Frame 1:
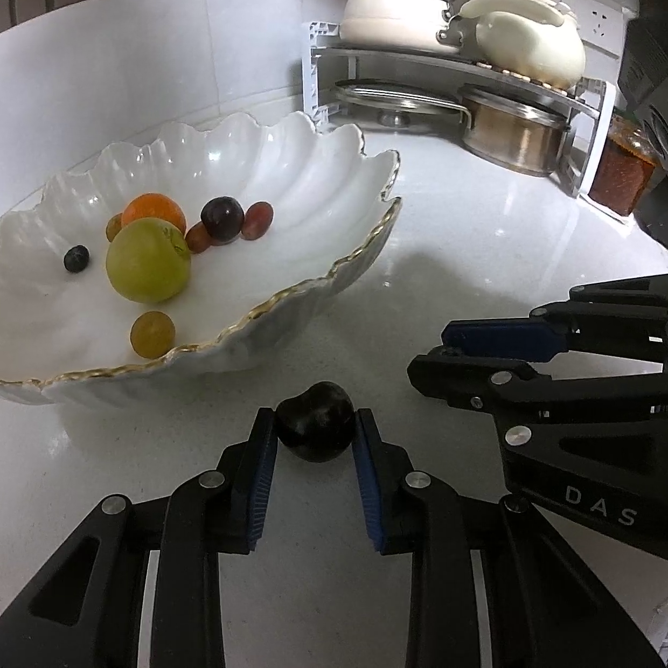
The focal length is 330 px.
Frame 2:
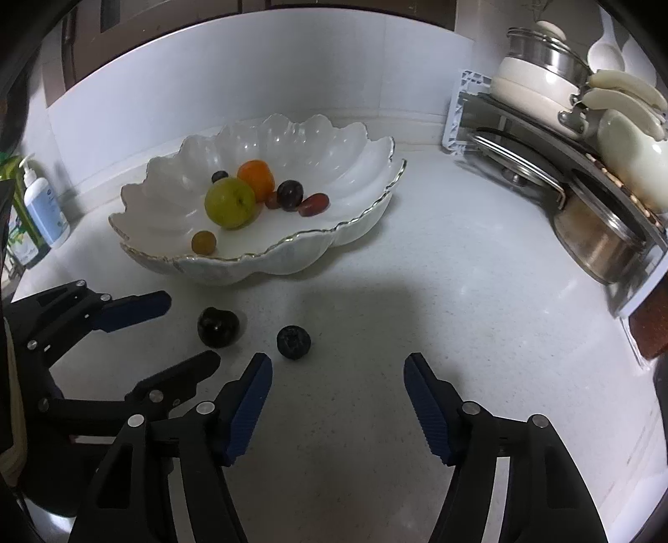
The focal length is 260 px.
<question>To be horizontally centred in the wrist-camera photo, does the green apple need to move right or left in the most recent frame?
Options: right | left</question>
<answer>right</answer>
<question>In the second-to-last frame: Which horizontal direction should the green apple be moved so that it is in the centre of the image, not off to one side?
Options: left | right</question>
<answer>right</answer>
